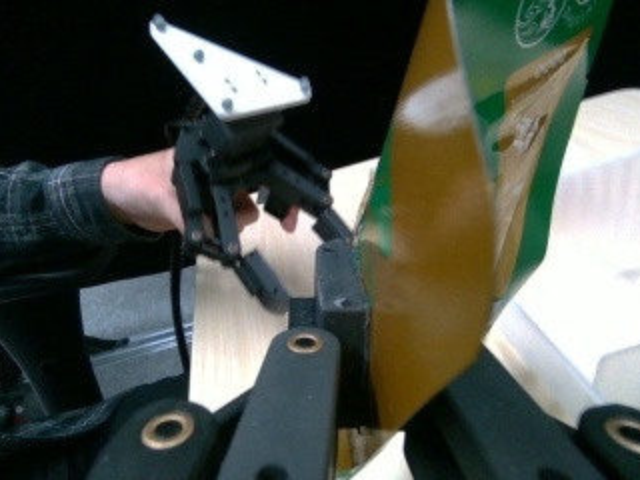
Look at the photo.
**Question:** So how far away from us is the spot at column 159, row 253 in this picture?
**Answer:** approx. 133.9 cm

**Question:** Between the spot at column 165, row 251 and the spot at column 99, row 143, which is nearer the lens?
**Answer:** the spot at column 99, row 143

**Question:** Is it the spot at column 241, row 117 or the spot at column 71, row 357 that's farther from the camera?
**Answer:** the spot at column 71, row 357

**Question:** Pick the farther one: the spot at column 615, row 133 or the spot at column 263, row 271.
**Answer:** the spot at column 615, row 133

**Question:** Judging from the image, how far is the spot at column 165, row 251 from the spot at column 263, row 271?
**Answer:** approx. 116.3 cm

